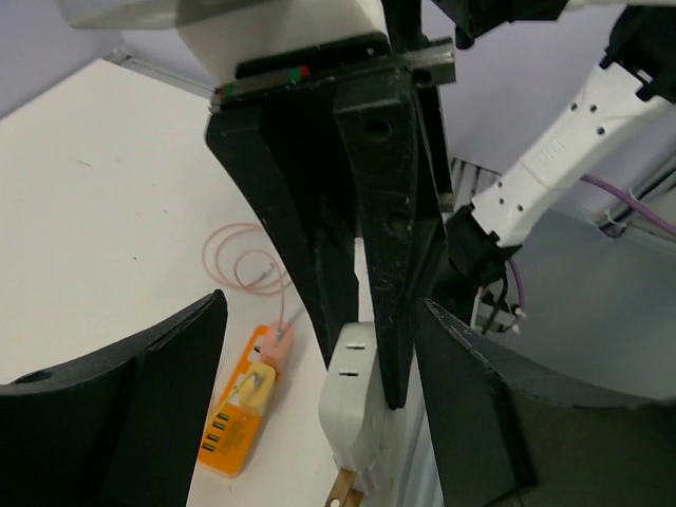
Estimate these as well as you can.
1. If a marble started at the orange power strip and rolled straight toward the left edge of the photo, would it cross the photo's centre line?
no
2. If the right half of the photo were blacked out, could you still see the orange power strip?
yes
